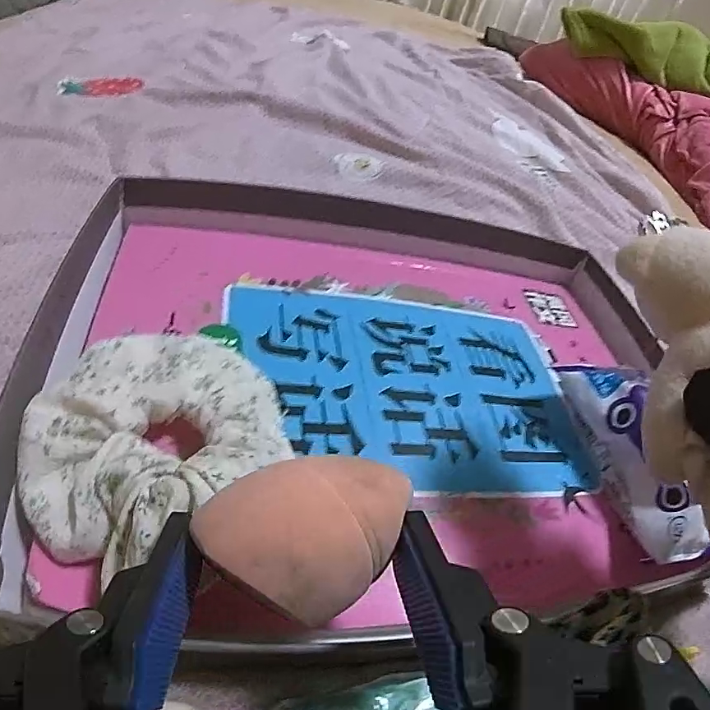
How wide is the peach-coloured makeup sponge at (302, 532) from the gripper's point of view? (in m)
It measures about 0.036 meters.
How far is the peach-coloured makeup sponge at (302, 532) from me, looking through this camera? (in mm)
Roughly 100 millimeters from the viewpoint.
